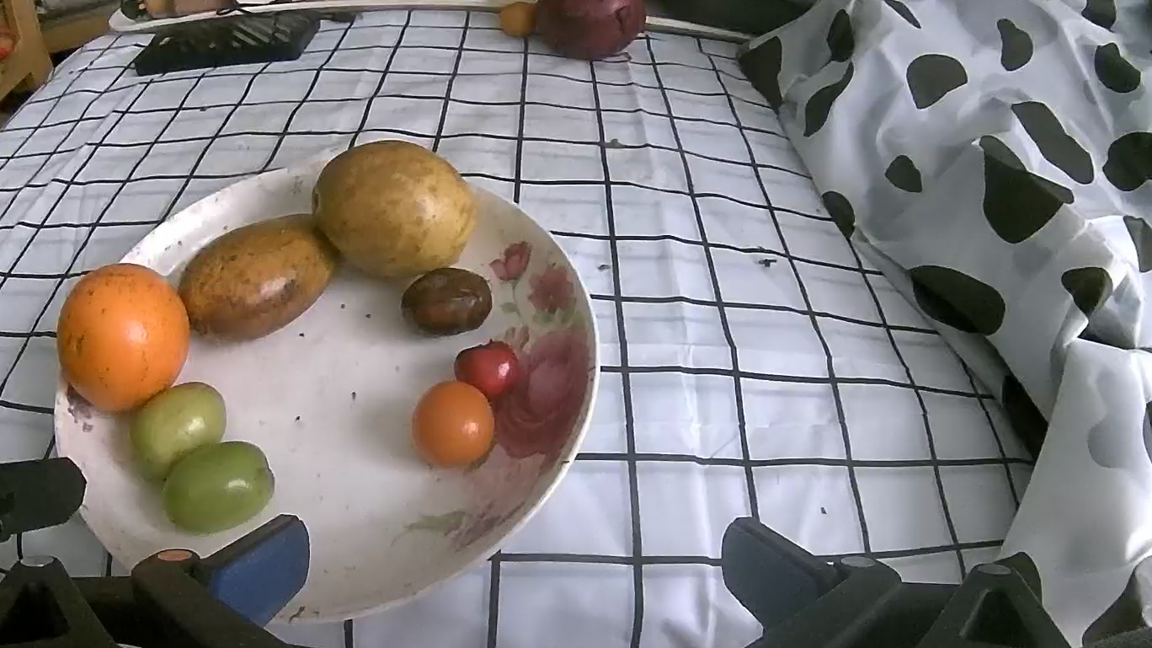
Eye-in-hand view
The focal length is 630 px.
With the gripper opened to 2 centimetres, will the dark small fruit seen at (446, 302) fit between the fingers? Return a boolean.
false
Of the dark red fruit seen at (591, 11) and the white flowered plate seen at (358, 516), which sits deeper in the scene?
the dark red fruit
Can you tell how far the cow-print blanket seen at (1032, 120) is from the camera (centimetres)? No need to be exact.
roughly 28 centimetres
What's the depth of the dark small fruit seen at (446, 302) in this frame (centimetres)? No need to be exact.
roughly 23 centimetres
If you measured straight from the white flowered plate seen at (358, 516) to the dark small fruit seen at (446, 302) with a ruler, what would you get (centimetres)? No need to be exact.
roughly 8 centimetres
